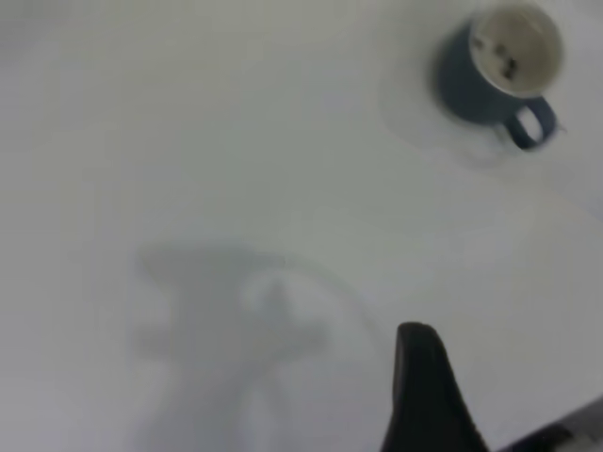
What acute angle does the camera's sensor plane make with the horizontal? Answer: About 7 deg
